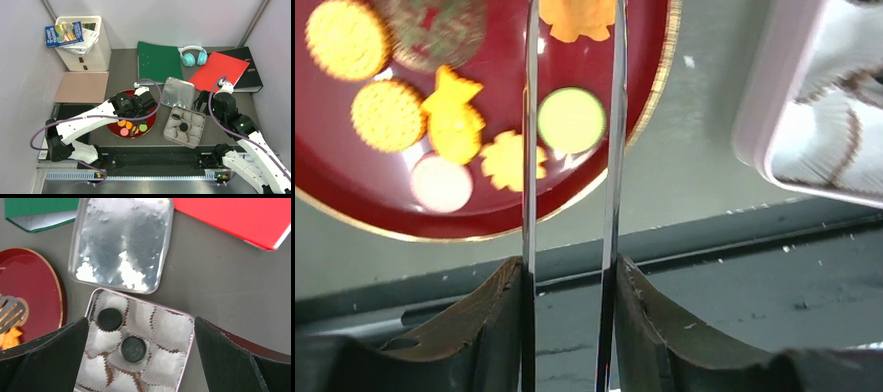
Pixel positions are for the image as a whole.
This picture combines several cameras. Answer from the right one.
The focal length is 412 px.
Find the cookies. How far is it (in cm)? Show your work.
Location: (388, 115)
Edge pixels: (377, 81), (397, 151)
Size in the image = sqrt((397 - 377)^2 + (151 - 81)^2) = 73 px
True size ≈ 4.7 cm
Distance = focal length * true size / size in the image = 412 * 4.7 / 73 = 26.5 cm
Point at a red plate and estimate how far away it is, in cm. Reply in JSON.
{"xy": [646, 44], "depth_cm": 26.1}
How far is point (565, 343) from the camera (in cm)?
36.2
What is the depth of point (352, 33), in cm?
25.3
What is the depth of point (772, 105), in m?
0.247
